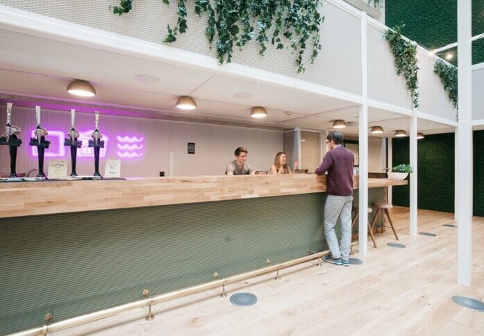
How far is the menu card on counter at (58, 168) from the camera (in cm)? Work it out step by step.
Endpoints: (47, 169), (67, 169)
Actual size ≈ 17.0 cm
Apparent size = 67 - 47 = 20 px
Focal length ≈ 240 px
Distance = focal length · actual size / apparent size = 240 · 17.0 / 20 = 204.0 cm
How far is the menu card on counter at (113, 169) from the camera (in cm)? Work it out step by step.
Endpoints: (112, 159), (112, 177)
Actual size ≈ 17.6 cm
Apparent size = 177 - 159 = 18 px
Distance = focal length · actual size / apparent size = 240 · 17.6 / 18 = 234.7 cm
